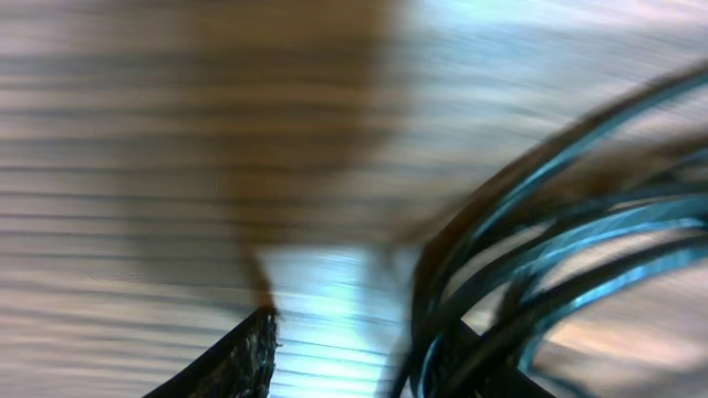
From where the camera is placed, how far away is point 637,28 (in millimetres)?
64

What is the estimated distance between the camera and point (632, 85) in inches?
2.69

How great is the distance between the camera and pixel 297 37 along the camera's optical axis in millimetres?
64

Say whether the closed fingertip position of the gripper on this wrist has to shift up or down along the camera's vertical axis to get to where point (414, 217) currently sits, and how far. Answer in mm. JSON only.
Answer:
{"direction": "up", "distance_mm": 30}

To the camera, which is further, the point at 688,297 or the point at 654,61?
the point at 688,297

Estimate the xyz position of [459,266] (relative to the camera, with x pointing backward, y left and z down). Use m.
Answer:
(-0.086, -0.025, 0.016)

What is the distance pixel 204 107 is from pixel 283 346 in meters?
0.065

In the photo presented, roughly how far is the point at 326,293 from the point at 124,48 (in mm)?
66

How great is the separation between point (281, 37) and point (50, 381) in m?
0.115

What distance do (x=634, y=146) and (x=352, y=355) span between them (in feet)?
0.274

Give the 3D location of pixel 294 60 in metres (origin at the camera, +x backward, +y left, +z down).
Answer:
(-0.065, 0.011, -0.025)

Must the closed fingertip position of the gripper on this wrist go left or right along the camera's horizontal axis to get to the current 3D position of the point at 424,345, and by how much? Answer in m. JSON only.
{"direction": "right", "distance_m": 0.019}

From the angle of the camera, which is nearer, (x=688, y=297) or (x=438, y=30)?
(x=438, y=30)

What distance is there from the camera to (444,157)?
74 mm

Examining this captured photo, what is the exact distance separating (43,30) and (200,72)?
0.089 feet

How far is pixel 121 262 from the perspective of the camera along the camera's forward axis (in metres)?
0.084

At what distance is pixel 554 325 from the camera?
0.310 feet

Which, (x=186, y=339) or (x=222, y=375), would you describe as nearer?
(x=222, y=375)

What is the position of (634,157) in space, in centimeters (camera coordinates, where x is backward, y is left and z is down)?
(-7.5, -5.9, -0.9)

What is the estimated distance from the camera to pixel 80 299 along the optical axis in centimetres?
8.8

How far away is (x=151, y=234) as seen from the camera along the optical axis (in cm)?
8.1

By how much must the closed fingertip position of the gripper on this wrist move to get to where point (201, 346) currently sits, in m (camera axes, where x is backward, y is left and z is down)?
(-0.001, 0.040, 0.006)

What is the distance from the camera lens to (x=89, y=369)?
0.325 feet

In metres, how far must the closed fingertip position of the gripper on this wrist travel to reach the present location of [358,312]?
0.006
